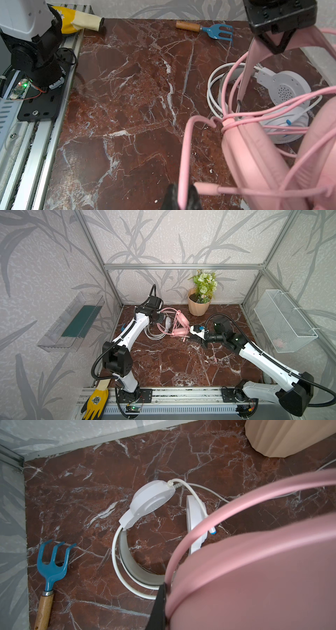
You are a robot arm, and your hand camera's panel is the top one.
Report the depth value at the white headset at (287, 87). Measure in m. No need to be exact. The white headset at (287, 87) has a depth from the camera of 0.41m.
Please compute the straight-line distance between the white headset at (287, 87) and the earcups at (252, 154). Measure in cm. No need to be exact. From the white headset at (287, 87) to the earcups at (252, 154) it is 31cm.
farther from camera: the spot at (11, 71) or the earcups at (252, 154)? In terms of distance to the camera, between the spot at (11, 71) and the earcups at (252, 154) the larger belongs to the spot at (11, 71).
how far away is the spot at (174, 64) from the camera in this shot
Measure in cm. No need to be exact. The spot at (174, 64) appears at a camera distance of 52cm.
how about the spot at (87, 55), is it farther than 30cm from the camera Yes
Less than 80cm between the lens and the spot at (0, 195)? Yes
